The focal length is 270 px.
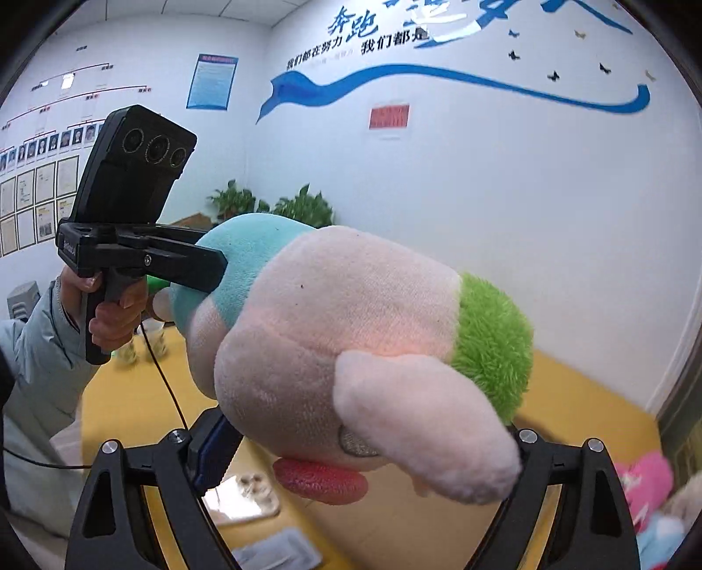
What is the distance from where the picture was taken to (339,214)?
130.8 cm

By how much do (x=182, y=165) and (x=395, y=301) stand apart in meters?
0.19

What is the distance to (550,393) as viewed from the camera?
1.686 feet

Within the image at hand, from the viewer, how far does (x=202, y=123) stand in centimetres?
152.2

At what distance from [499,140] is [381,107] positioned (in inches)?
22.19

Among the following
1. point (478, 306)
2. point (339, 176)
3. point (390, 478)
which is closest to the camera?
point (478, 306)

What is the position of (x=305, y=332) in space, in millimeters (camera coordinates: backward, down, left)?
(-75, 9, 13)

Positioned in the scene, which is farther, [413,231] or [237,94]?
[237,94]

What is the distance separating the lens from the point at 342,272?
0.08 metres

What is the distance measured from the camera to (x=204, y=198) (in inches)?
71.56

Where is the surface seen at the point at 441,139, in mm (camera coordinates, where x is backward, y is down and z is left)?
(-847, -608, -332)

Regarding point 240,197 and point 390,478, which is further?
point 240,197

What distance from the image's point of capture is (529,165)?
65.1 centimetres

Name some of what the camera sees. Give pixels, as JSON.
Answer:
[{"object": "clear phone case", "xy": [246, 500]}]

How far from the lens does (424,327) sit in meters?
0.08

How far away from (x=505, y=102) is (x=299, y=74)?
4.459 feet

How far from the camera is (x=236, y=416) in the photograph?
76mm

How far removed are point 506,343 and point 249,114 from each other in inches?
94.13
